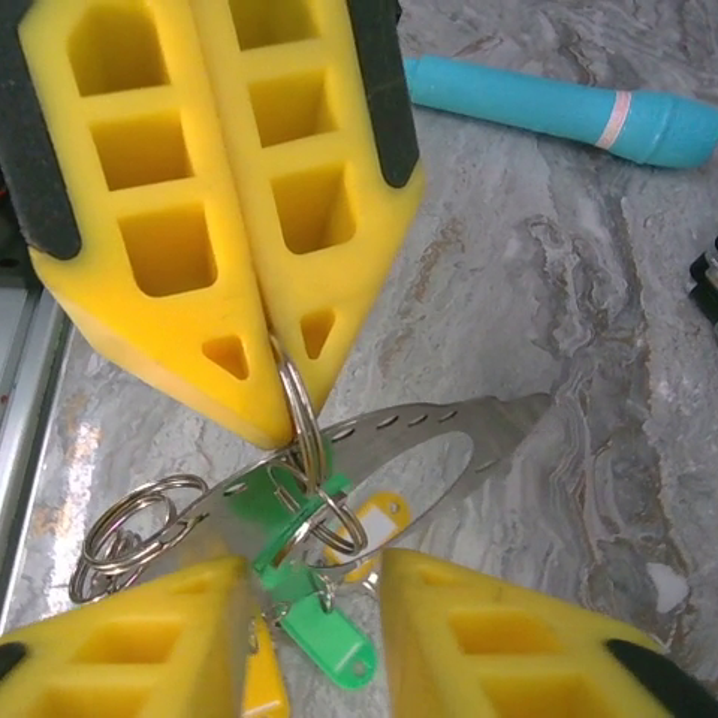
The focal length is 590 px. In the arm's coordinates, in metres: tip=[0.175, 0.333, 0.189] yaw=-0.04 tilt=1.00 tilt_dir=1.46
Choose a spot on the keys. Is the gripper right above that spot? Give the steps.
Keys: pixel (316, 637)
Where the gripper would land: (275, 664)
Offset right in the picture ~ 0.016 m
Offset up in the picture ~ 0.009 m
Picture right, in the arm's axes = (cos(yaw), sin(yaw)) = (cos(-0.04), sin(-0.04)) = (0.999, -0.040)
Picture up, in the arm's axes = (-sin(yaw), cos(yaw)) = (0.040, 0.999)
Move = offset right * picture right + offset up * picture up = 0.016 * (0.999, -0.040) + 0.009 * (0.040, 0.999) = (0.016, 0.008) m
Target = tip + move = (0.175, 0.333) + (0.016, 0.008) = (0.191, 0.341) m
Length of the move = sqrt(0.016**2 + 0.008**2) = 0.018 m
Lined up (within 0.02 m)? 0.018 < 0.02, so yes
